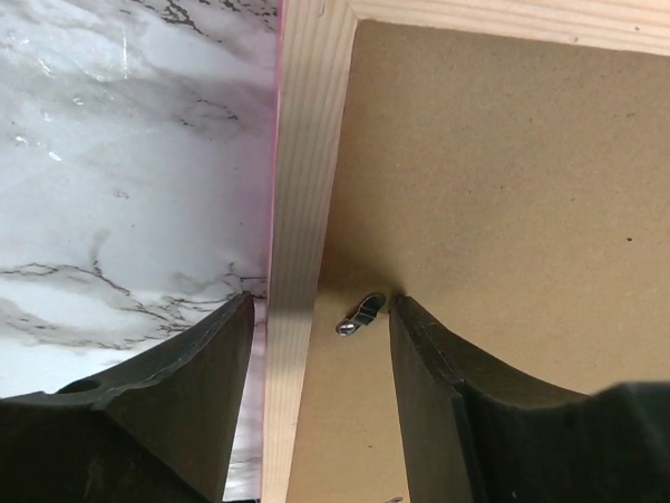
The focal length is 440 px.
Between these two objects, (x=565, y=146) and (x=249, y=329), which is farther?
(x=249, y=329)

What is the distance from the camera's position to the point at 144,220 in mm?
128

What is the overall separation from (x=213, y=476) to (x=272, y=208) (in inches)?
2.86

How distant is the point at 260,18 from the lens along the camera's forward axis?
96 mm

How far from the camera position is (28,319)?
5.88 inches

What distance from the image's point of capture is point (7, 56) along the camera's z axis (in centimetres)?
9.5

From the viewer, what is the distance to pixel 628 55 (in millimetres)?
103

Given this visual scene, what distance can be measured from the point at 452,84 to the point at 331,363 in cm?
11.4

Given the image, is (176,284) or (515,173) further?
(176,284)

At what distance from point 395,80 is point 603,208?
8.2 cm

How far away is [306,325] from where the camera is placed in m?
0.152

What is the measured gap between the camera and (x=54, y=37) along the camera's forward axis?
9.3 cm

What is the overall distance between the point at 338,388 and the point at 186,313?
7.3 cm

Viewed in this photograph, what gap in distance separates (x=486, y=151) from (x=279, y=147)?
56 mm

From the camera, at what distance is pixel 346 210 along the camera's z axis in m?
0.126

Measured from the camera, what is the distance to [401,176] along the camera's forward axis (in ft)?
0.395

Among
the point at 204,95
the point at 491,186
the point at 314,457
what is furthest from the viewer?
the point at 314,457

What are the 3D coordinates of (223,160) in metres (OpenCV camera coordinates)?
(-0.030, -0.025, 0.118)

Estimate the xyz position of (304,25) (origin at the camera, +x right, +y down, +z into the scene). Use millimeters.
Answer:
(-6, -47, 91)

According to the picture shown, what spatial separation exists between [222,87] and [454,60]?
5.5 cm

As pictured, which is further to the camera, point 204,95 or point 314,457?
point 314,457

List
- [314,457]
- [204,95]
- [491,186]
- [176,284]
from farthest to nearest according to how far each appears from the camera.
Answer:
[314,457], [176,284], [491,186], [204,95]

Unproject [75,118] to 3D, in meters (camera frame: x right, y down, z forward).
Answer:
(-0.063, -0.032, 0.106)
